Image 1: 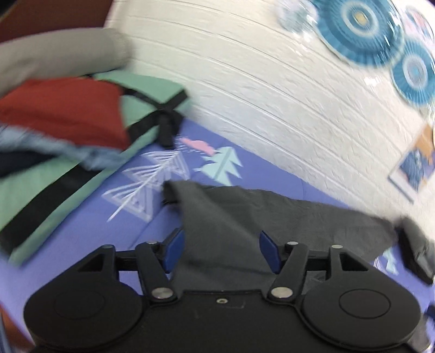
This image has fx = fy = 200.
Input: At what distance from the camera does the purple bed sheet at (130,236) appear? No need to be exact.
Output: 243 millimetres
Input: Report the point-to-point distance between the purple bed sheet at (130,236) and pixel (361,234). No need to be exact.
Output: 537 millimetres
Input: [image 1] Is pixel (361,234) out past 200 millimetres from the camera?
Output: yes
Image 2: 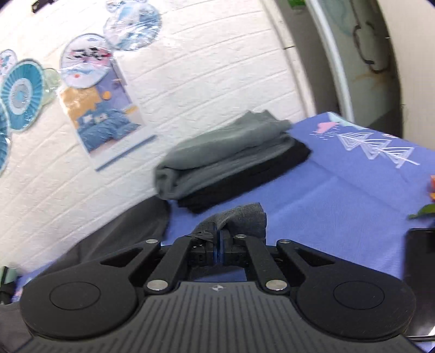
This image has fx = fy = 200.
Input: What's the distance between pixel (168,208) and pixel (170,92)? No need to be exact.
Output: 306 millimetres
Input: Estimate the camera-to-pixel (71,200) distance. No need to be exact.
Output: 511 millimetres
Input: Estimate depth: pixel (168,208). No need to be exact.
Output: 451 millimetres
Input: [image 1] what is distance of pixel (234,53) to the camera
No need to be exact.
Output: 466 millimetres
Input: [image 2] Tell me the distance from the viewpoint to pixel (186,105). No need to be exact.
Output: 530 millimetres
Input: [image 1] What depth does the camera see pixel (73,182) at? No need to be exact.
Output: 220 millimetres
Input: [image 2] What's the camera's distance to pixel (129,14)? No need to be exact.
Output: 386 millimetres
